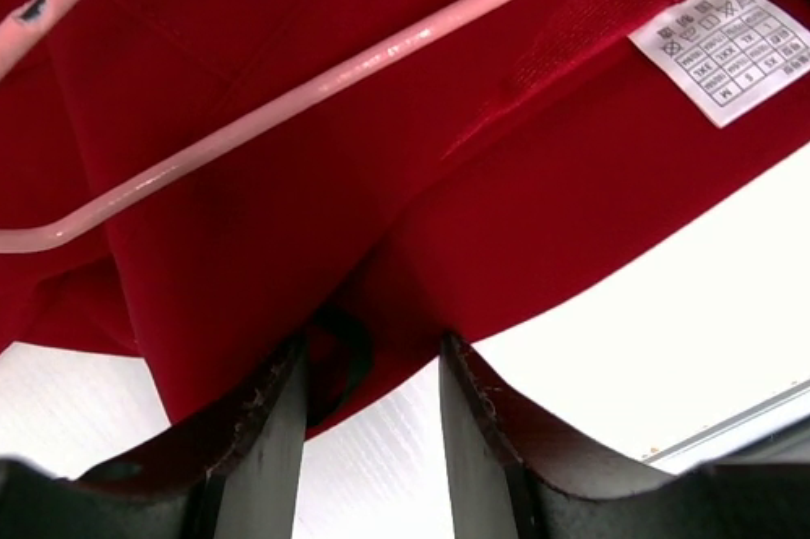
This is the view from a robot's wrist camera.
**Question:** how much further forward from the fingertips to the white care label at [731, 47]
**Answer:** 0.048 m

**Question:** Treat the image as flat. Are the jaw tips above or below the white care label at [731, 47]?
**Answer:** below

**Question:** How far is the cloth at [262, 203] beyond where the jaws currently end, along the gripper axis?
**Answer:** 0.019 m

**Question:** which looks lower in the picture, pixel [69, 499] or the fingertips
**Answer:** pixel [69, 499]

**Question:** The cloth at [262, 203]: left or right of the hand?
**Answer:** left

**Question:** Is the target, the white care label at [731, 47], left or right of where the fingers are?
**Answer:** right

